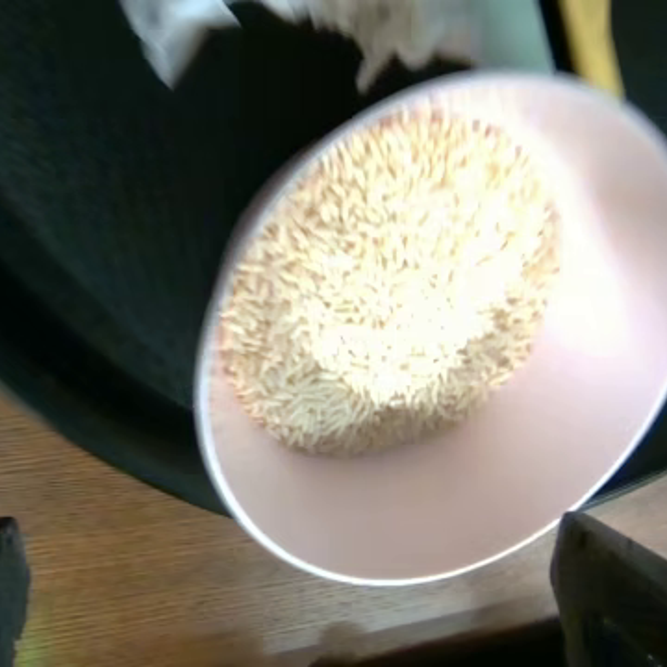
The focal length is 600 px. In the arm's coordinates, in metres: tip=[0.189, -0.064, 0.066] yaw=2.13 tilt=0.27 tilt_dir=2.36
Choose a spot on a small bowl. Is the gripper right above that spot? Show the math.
Small bowl: at (406, 515)
Spot straight below the gripper: (228, 379)
Error right in the image: about 0.044 m
Error up in the image: about -0.039 m
Image right, in the arm's axes = (cos(yaw), sin(yaw)) = (cos(2.13), sin(2.13)) = (-0.531, 0.848)
Image up, in the arm's axes = (-sin(yaw), cos(yaw)) = (-0.848, -0.531)
Move = error right * image right + error up * image up = 0.044 * (-0.531, 0.848) + (-0.039) * (-0.848, -0.531) = (0.010, 0.058) m
Goal = tip + move = (0.189, -0.064) + (0.010, 0.058) = (0.199, -0.006) m
Length of the move = sqrt(0.010^2 + 0.058^2) = 0.059 m
Lined up (within 0.02 m)? 0.059 >= 0.02, so no
